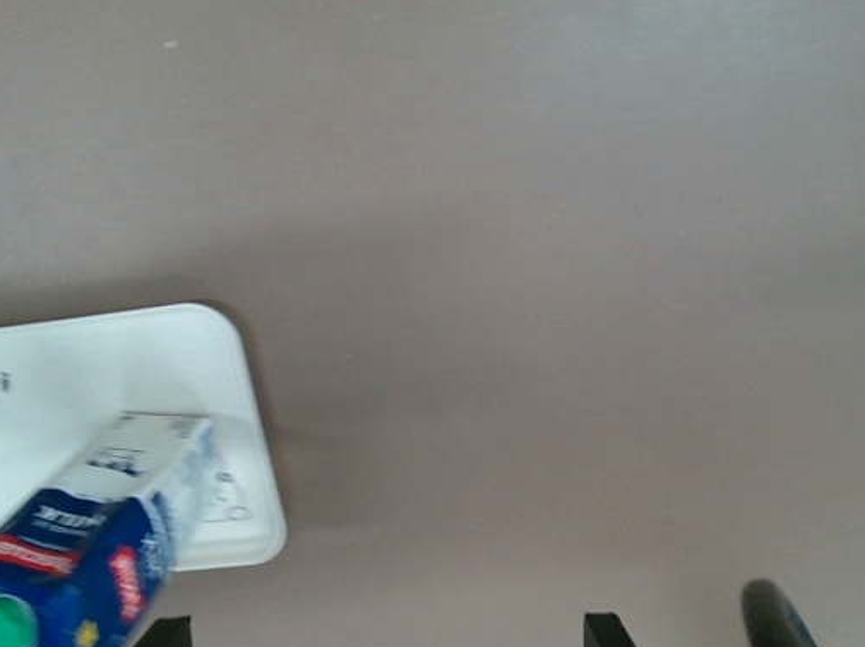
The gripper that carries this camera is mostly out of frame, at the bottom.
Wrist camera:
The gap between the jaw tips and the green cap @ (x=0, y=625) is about 27 centimetres.
